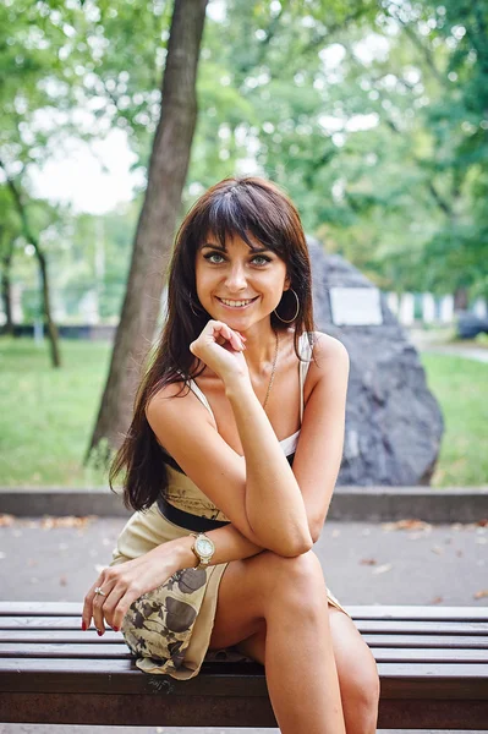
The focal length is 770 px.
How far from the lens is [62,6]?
6.44 meters

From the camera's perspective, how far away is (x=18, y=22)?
911cm

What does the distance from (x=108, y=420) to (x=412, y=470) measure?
262 centimetres

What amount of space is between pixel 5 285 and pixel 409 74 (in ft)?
57.1

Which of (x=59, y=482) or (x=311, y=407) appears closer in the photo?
(x=311, y=407)

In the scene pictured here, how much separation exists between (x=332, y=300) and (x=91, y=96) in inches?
349

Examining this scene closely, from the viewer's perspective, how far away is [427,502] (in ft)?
17.7

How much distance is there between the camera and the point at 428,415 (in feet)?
21.4

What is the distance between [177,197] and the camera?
21.9 ft

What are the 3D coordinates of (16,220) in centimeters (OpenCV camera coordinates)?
(-583, -375, 1975)

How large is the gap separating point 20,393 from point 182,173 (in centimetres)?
881

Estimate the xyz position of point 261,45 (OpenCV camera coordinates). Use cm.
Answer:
(38, -720, 1728)

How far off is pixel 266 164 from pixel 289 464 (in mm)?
13667

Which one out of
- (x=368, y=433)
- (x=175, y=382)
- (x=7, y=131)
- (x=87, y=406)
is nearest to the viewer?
(x=175, y=382)

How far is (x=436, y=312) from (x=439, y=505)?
55.7m

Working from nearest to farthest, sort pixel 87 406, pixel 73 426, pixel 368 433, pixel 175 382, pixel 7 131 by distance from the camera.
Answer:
pixel 175 382 < pixel 368 433 < pixel 73 426 < pixel 87 406 < pixel 7 131

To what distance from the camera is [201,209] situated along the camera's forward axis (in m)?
2.35

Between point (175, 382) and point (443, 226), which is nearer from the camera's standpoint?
point (175, 382)

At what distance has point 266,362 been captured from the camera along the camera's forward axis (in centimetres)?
261

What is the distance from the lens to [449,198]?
25.5m

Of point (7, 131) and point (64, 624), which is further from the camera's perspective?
point (7, 131)

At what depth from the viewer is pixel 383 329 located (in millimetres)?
6660

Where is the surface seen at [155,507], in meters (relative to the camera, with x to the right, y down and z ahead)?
(-0.29, 0.46, 2.51)
